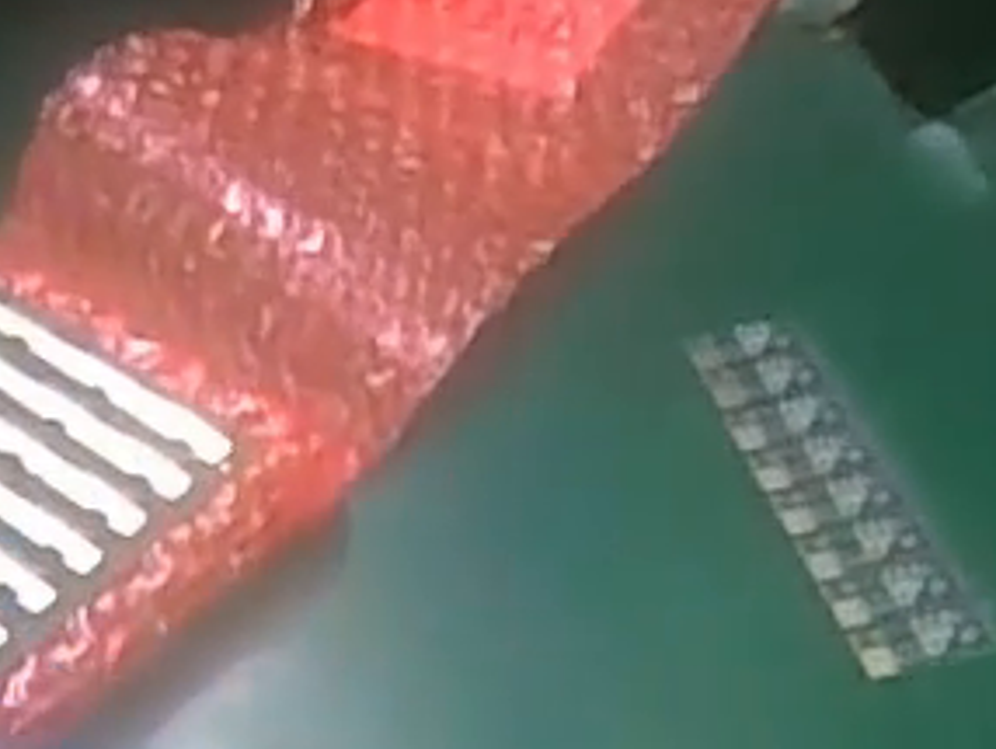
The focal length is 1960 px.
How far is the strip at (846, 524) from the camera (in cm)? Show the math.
Opposite edges: (738, 325), (940, 667)
Actual span ≈ 8.0 cm
Apparent span = sqrt((940 - 738)^2 + (667 - 325)^2) = 397 px
Depth = focal length * actual span / apparent span = 1960 * 8.0 / 397 = 39.5 cm
